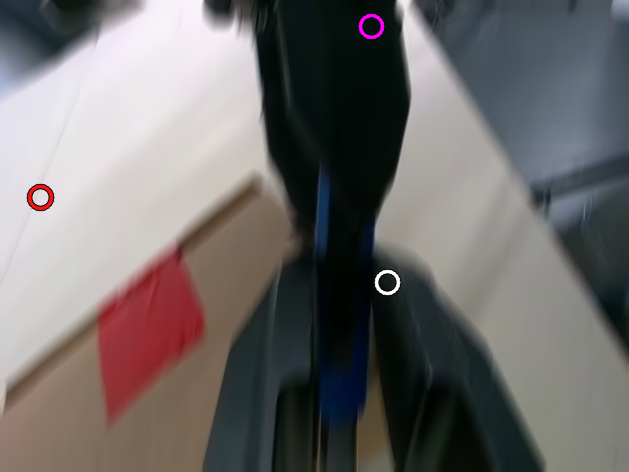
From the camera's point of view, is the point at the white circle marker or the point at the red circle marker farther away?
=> The point at the red circle marker is further.
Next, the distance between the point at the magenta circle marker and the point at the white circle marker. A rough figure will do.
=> 5 centimeters or so.
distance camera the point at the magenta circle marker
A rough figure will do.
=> 8 centimeters, roughly.
